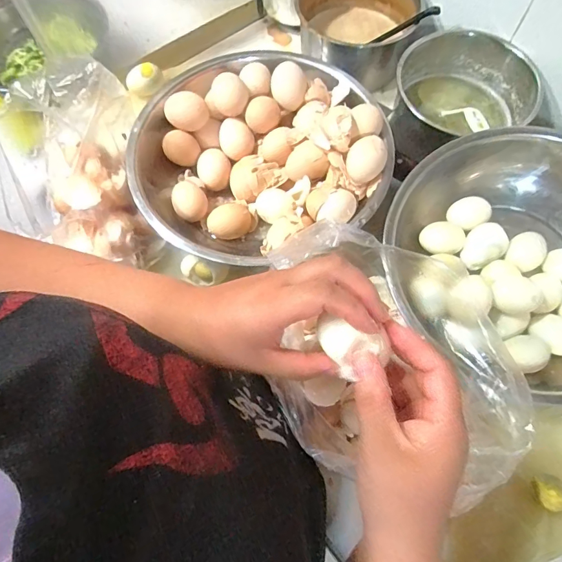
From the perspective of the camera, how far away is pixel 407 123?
56.6 centimetres

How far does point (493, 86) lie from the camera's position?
58.8 centimetres

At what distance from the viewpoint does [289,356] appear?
27.3cm

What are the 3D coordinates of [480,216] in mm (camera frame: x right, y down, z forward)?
(242, -78, 503)

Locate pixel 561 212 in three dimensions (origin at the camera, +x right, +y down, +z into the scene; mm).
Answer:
(348, -85, 515)

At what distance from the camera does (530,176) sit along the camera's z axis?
1.535 feet

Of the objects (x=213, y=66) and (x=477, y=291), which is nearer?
(x=477, y=291)

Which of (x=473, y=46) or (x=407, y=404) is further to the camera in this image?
(x=473, y=46)

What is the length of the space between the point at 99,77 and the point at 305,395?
378 mm

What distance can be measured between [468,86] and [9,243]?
608 mm

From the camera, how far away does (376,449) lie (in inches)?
9.36

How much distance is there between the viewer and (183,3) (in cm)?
81.4

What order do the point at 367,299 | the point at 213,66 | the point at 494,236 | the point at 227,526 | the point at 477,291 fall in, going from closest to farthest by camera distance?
the point at 227,526 < the point at 367,299 < the point at 477,291 < the point at 494,236 < the point at 213,66

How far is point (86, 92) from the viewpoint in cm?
43.1

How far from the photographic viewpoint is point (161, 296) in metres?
0.29

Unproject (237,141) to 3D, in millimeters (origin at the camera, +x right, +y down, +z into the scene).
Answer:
(-54, -174, 519)

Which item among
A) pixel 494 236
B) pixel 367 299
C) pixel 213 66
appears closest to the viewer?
pixel 367 299

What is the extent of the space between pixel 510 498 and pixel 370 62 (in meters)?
0.57

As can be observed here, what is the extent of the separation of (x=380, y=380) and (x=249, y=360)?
8.5 cm

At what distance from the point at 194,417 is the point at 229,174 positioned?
365 mm

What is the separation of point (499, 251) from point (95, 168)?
478 millimetres

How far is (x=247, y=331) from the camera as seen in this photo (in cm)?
26.3

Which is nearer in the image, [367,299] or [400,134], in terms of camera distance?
[367,299]
